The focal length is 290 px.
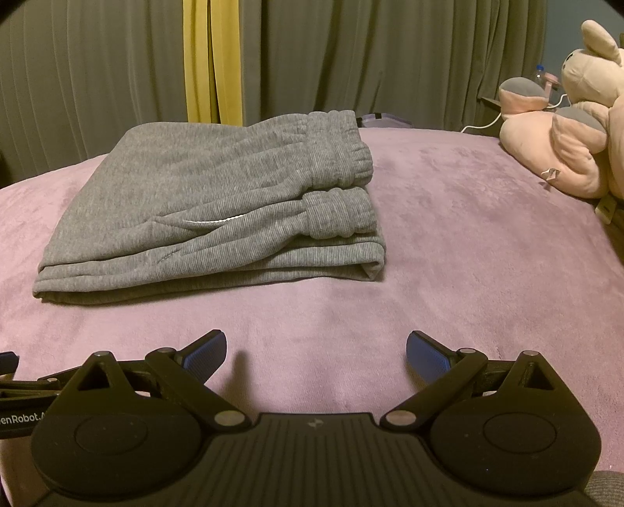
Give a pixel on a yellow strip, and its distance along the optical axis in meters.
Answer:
(207, 59), 0.784 meters

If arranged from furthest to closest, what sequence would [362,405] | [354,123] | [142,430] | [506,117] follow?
[506,117] → [354,123] → [362,405] → [142,430]

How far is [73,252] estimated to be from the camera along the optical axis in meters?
0.184

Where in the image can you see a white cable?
[483,127]

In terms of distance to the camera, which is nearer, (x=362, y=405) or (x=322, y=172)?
(x=362, y=405)

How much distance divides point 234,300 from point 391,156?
0.916ft

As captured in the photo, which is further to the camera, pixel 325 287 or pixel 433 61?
pixel 433 61

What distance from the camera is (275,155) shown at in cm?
22.8

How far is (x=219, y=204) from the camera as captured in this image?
0.196m

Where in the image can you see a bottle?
(540, 76)

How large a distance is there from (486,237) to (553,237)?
0.373 ft

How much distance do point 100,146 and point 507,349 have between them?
1333 millimetres

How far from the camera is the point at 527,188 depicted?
0.329 metres

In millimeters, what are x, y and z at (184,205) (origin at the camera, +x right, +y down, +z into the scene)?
(-100, -45, 204)

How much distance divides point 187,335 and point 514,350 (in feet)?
0.757

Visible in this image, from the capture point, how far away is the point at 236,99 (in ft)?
2.991

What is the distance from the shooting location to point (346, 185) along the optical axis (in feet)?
0.681

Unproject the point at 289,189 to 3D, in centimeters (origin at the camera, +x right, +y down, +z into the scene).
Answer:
(-1.9, -5.4, 20.4)

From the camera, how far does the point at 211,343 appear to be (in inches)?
4.34

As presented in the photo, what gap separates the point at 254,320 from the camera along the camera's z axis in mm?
189
